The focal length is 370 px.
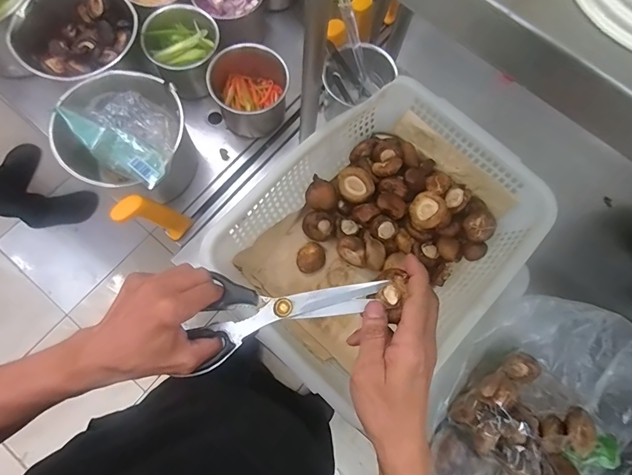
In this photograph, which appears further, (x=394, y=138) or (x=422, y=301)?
(x=394, y=138)

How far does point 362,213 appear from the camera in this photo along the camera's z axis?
1.768ft

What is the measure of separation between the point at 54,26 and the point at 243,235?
0.46m

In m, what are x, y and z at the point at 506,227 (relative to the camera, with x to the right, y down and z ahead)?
(0.274, -0.014, 0.538)

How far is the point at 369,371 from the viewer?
0.961 feet

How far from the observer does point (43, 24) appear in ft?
1.90

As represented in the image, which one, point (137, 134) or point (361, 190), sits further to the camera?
point (361, 190)

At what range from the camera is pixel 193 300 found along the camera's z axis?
0.33 metres

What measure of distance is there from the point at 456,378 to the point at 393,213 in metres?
0.24

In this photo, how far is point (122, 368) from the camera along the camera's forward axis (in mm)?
312

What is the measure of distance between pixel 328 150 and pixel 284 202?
99 mm

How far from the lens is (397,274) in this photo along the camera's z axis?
1.114 feet

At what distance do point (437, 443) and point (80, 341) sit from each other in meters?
0.45

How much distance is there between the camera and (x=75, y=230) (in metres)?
1.41

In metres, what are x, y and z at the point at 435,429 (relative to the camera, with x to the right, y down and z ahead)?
(0.160, 0.258, 0.504)

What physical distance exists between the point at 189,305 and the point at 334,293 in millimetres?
129

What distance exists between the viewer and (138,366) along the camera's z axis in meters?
0.31

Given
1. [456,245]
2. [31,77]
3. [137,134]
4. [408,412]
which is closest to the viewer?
[408,412]

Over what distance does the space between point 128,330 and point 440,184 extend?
1.473ft

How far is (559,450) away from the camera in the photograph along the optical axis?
458mm

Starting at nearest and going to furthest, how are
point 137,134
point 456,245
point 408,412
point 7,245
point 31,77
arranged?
1. point 408,412
2. point 137,134
3. point 456,245
4. point 31,77
5. point 7,245

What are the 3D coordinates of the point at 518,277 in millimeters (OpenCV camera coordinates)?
(315, 61, 580)

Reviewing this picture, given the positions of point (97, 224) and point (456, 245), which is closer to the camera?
point (456, 245)
